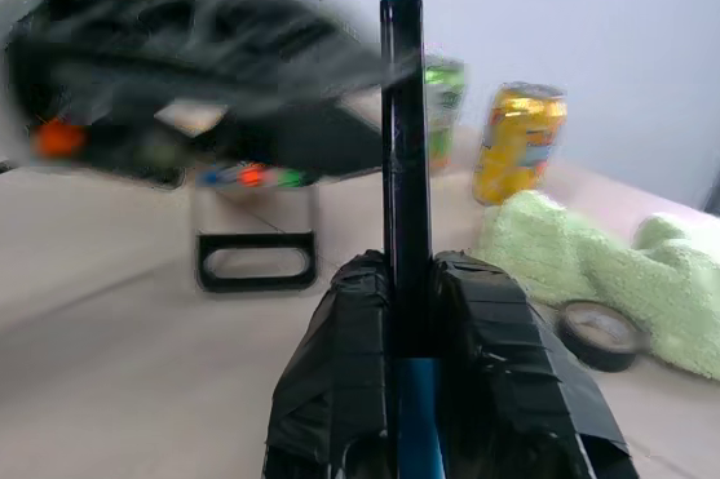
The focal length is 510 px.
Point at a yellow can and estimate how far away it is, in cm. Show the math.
Pixel: (529, 112)
Opposite edges: (483, 134), (548, 155)
Size in the image = sqrt((548 - 483)**2 + (155 - 134)**2) = 68 px
Real size ~ 5.7 cm
Depth = focal length * real size / size in the image = 510 * 5.7 / 68 = 42.8 cm
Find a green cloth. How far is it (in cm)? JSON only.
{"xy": [710, 324], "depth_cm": 27.9}
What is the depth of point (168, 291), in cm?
30.4
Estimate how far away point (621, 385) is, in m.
0.281
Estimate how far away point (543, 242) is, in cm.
33.2
